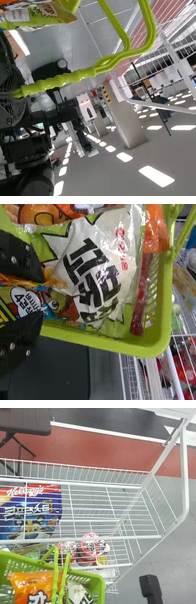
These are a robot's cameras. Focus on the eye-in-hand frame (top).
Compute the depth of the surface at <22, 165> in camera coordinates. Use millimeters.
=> 356
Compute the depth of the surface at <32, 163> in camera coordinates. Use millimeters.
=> 357
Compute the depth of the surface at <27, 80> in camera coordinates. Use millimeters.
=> 2925
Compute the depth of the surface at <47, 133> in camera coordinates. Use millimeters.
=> 369
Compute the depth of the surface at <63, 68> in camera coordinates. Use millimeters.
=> 2753
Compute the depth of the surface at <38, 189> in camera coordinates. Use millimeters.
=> 327
